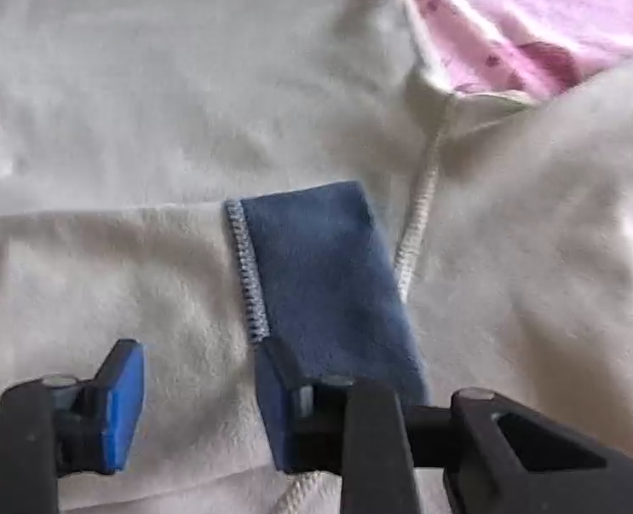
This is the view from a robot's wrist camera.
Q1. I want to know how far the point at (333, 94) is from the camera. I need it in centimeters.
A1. 25.3 centimeters from the camera.

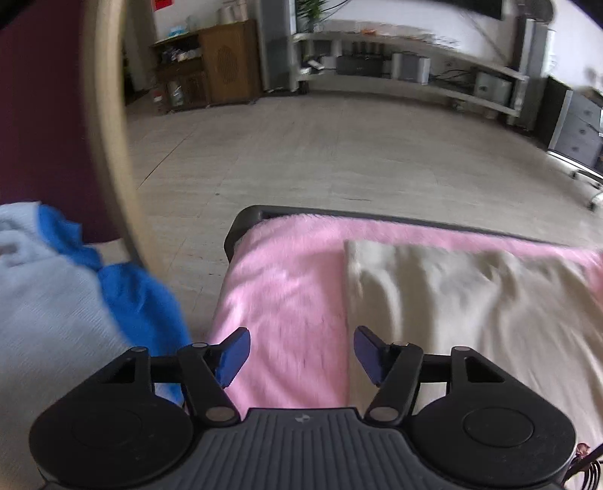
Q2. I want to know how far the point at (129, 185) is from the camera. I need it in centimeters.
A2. 19.6 centimeters from the camera.

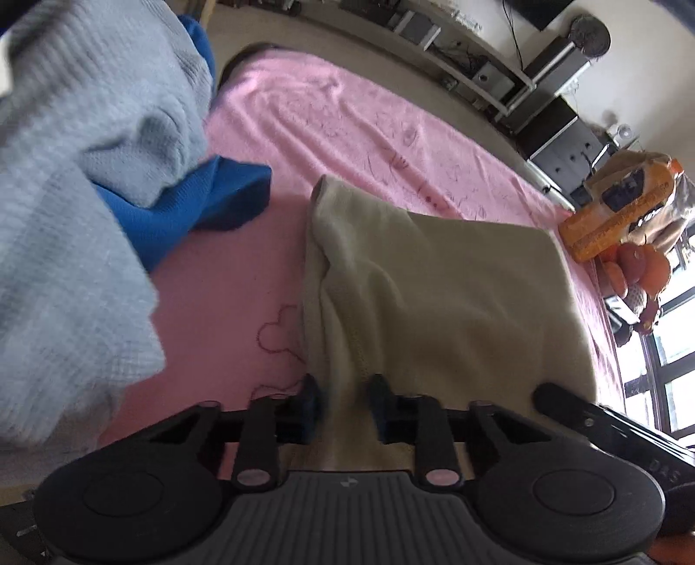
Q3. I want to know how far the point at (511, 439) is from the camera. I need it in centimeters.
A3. 7.5 centimeters from the camera.

